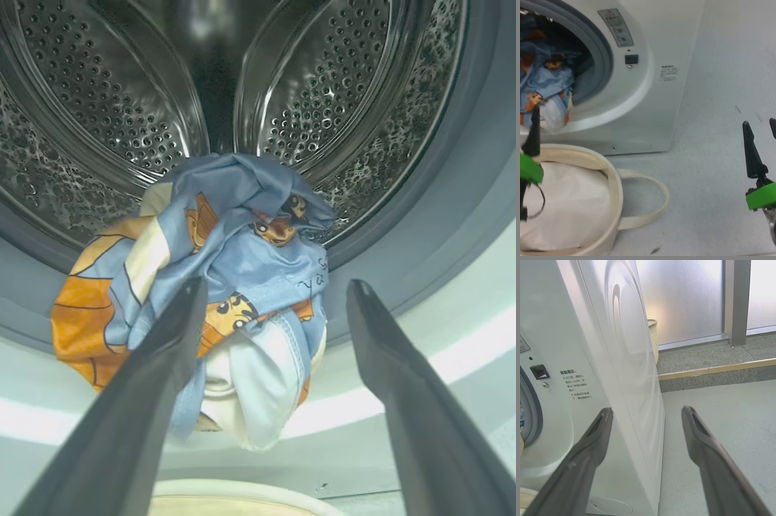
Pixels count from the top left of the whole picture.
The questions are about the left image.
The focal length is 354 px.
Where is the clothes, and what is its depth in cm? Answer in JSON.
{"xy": [231, 286], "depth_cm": 21.0}
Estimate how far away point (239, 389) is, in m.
0.208
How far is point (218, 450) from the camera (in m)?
0.298
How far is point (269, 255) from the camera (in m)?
0.235
